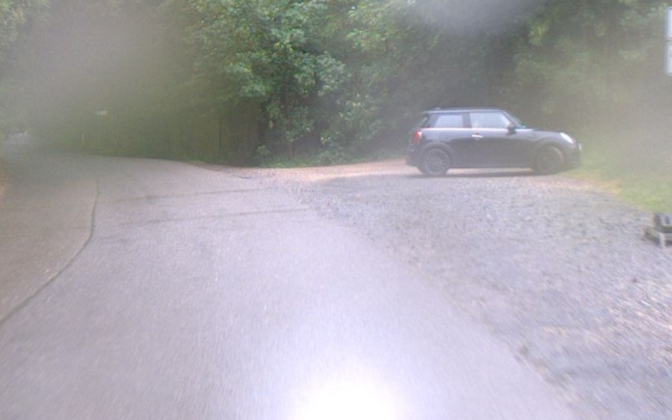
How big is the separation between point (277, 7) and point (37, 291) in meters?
29.3

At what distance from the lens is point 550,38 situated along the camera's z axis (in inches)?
1529

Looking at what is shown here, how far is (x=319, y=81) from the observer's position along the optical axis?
154 ft

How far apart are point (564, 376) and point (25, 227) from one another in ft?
49.8

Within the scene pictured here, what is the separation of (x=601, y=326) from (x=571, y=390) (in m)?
2.23

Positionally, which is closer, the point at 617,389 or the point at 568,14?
the point at 617,389

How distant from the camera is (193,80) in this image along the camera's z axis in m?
46.2

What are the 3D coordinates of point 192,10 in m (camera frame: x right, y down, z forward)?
(-4.82, -6.42, 47.31)

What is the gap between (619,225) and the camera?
16.9m

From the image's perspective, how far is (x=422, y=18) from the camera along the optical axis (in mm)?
38837

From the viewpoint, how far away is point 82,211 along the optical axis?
24707mm

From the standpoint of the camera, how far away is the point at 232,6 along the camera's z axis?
41816 mm

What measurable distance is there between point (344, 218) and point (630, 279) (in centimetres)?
823

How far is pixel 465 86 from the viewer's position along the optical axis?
44734 mm

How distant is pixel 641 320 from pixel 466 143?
67.2 feet

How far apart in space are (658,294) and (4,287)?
607 centimetres

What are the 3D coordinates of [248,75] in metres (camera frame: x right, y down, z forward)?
(-2.56, -3.77, 41.48)

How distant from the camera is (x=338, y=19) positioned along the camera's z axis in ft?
143

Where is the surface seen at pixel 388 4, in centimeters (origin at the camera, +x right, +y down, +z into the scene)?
(150, -567, 4065)
